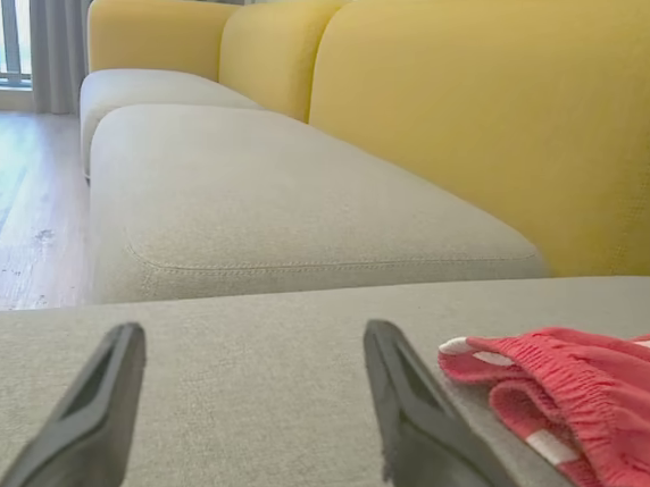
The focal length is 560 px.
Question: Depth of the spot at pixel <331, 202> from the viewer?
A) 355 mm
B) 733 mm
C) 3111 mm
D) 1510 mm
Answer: B

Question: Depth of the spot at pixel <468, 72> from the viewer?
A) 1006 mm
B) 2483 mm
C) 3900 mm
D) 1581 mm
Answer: A

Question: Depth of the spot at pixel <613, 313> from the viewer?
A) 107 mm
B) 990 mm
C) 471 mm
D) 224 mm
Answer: C

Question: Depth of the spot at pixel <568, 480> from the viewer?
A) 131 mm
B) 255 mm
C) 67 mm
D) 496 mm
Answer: B

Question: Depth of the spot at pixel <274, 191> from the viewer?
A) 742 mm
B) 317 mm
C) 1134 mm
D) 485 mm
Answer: A

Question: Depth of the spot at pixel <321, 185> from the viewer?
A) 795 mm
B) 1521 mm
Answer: A

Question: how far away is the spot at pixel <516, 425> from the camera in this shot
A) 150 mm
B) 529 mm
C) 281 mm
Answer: C

